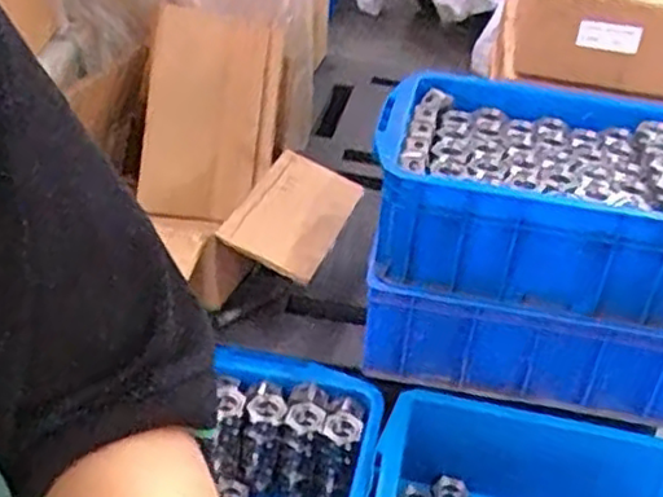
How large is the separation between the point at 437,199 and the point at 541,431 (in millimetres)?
339

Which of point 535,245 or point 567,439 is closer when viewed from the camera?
point 535,245

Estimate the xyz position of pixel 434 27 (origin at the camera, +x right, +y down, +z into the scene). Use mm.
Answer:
(362, -776, 2779)

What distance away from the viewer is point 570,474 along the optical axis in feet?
3.270

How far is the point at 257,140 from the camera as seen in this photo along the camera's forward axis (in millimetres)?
1211

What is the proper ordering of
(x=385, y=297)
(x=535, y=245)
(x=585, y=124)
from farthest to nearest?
(x=585, y=124)
(x=385, y=297)
(x=535, y=245)

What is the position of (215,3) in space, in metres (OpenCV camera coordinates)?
(-0.181, -0.385, 1.258)

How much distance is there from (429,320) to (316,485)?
0.244 meters

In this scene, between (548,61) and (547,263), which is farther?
(548,61)

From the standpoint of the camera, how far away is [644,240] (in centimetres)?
83.0

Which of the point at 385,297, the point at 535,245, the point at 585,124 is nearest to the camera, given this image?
the point at 535,245

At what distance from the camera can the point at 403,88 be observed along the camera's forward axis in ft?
3.353

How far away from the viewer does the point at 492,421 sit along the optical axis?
986 millimetres

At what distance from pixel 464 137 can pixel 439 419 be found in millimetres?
361

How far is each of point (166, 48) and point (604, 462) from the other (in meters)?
0.861

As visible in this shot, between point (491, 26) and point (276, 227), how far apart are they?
1.734 m

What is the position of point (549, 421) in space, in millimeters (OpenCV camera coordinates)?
(269, 213, 968)

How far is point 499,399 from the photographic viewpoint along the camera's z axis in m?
0.986

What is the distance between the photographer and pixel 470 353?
0.959m

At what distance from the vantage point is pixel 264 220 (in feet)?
3.490

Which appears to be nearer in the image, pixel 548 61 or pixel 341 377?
pixel 341 377

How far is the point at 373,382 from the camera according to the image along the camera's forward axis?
99.4cm
